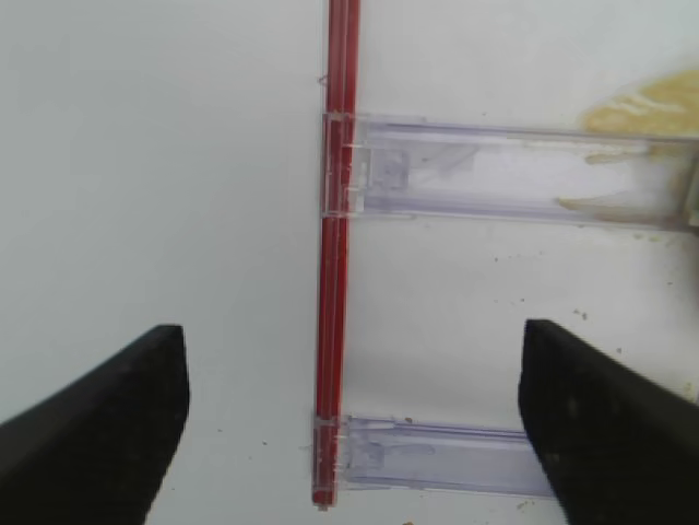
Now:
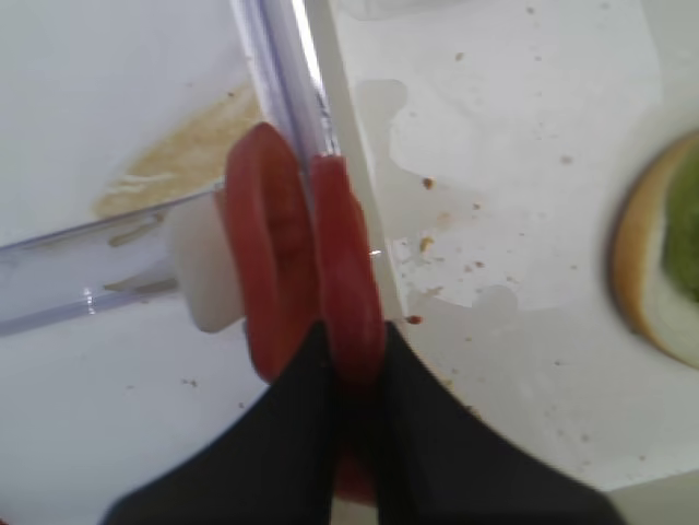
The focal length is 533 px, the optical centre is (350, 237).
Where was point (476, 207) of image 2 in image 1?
out of view
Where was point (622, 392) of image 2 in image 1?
out of view
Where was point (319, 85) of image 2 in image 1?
out of view
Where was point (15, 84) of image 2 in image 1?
out of view
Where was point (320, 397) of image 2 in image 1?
on the gripper
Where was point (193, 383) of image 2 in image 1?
[586, 312]
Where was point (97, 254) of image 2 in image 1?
[566, 166]
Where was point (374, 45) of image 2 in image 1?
out of view
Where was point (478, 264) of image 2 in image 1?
out of view
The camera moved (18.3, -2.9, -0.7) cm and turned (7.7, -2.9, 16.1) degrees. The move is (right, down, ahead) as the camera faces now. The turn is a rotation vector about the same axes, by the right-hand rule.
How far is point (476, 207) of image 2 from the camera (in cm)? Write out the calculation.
Same point in image 1: out of view, so can't triangulate
Estimated depth ≈ 20.2 cm
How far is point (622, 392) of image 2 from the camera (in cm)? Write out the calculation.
Same point in image 1: out of view, so can't triangulate
Estimated depth ≈ 22.0 cm
